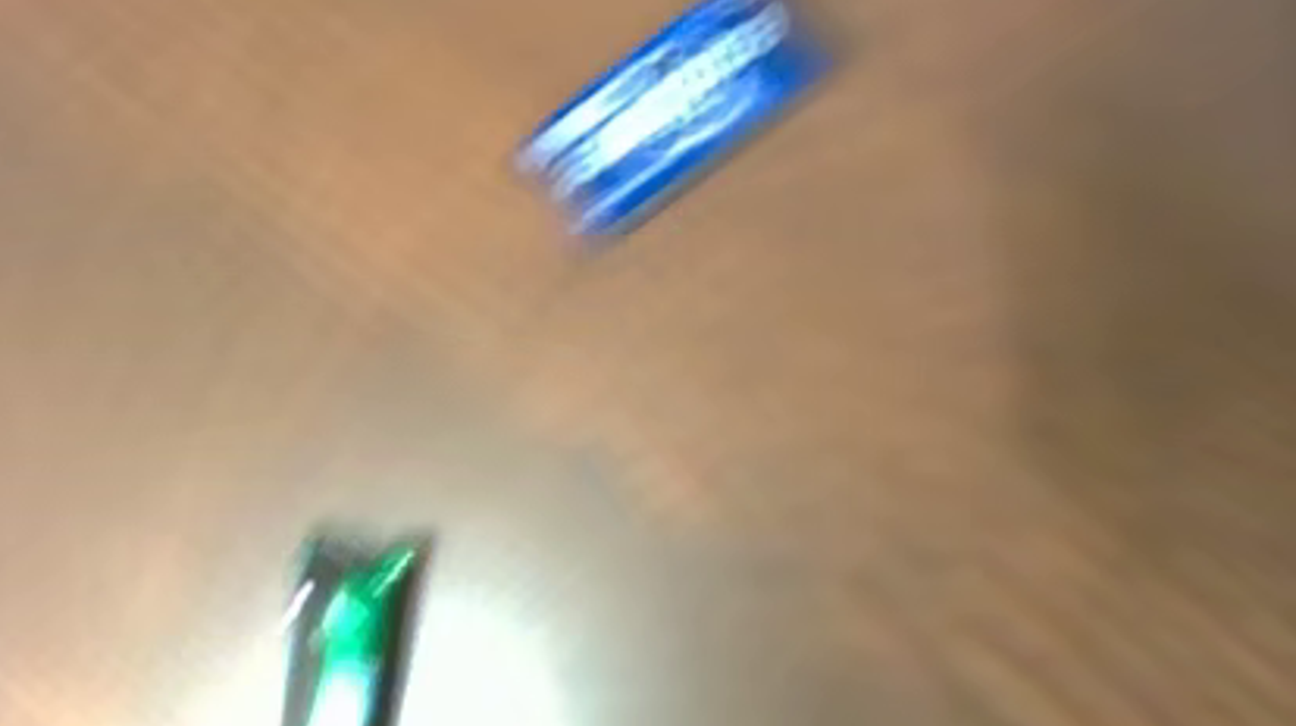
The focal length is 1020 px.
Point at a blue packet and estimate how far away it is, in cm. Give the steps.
Position in the image: (730, 61)
Edge pixels: (554, 198), (798, 12)
Size in pixels = √((798 - 554)² + (198 - 12)²) = 307 px
Actual size ≈ 9.6 cm
Depth = focal length × actual size / size in pixels = 1020 × 9.6 / 307 = 31.9 cm
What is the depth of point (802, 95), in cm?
31.7
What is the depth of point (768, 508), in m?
0.315
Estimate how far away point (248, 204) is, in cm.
34.5
